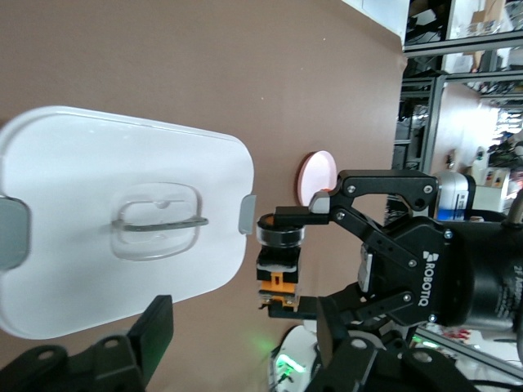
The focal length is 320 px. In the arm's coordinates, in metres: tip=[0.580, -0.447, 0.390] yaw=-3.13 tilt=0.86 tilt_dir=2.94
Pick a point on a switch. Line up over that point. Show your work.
Switch: at (278, 266)
Where the gripper would land: (76, 225)
Gap right in the picture ≈ 0.048 m
Gap up in the picture ≈ 0.007 m, ignoring height (the point only appears below the landing spot because of the viewpoint)
Picture right, in the arm's axes = (cos(yaw), sin(yaw)) = (cos(-3.13), sin(-3.13)) = (-1.000, -0.012)
Picture up, in the arm's axes = (-sin(yaw), cos(yaw)) = (0.012, -1.000)
Move = gap right · picture right + gap up · picture up = 0.048 · (-1.000, -0.012) + 0.007 · (0.012, -1.000) = (-0.048, -0.008) m
New position = tip + move = (0.580, -0.447) + (-0.048, -0.008) = (0.532, -0.455) m
Distance to move = √((-0.048)² + (-0.008)²) = 0.049 m
Already lined up (within 0.02 m)? 0.049 ≥ 0.02, so no
